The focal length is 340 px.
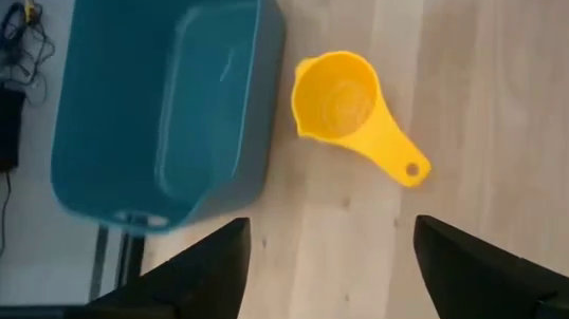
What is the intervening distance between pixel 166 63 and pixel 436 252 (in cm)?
41.6

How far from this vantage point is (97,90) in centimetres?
36.5

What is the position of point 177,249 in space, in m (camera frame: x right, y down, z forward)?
(-0.127, 0.108, 0.410)

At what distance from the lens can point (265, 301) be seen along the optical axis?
350 millimetres

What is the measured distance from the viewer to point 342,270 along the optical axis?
12.56 inches

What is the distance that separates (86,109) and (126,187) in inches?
3.47

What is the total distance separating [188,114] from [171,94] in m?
0.037

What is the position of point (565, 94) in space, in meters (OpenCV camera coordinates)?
(0.223, -0.052, 0.257)

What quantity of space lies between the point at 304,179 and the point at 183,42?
237 millimetres

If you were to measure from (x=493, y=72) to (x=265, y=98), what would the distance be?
0.204 metres

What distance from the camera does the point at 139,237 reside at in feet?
1.415

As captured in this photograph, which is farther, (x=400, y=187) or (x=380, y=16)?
(x=380, y=16)

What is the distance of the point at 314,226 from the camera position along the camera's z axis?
33.7 centimetres

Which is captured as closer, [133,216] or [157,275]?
[157,275]

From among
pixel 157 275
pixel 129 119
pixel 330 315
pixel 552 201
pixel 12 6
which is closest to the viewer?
pixel 157 275

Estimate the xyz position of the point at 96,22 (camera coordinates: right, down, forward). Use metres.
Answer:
(-0.187, -0.137, 0.359)

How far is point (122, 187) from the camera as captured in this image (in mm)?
375

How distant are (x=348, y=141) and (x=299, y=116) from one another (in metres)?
0.050

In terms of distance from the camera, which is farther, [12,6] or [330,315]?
[12,6]

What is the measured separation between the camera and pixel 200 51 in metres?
0.427

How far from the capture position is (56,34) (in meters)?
2.057

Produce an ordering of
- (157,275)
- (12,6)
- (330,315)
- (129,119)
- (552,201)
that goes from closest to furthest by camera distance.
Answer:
1. (157,275)
2. (552,201)
3. (330,315)
4. (129,119)
5. (12,6)

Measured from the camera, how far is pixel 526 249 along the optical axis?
255 millimetres
